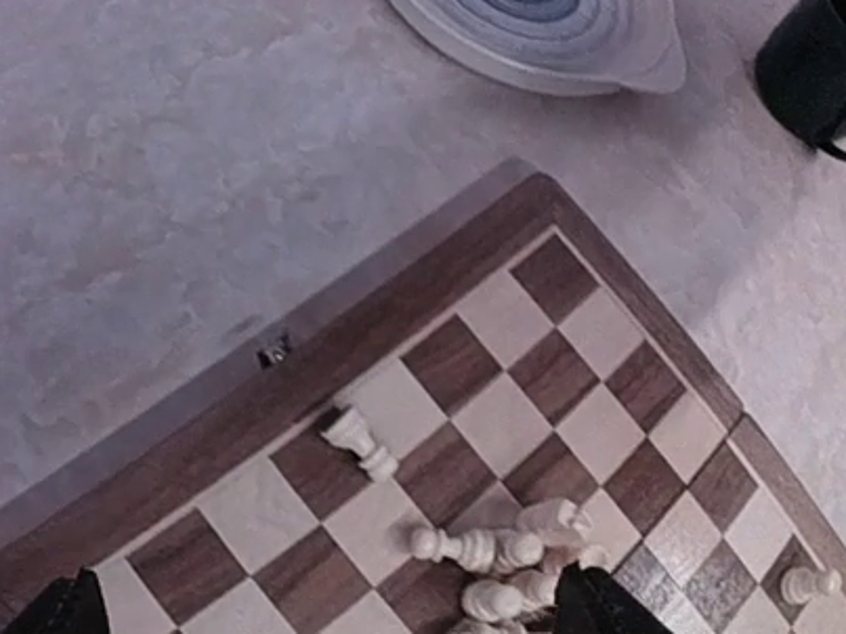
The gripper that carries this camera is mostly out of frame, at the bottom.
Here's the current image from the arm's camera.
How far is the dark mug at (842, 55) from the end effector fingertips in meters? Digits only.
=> 0.41
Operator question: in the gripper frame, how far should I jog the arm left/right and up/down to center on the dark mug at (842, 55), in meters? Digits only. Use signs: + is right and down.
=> 0.30, -0.04
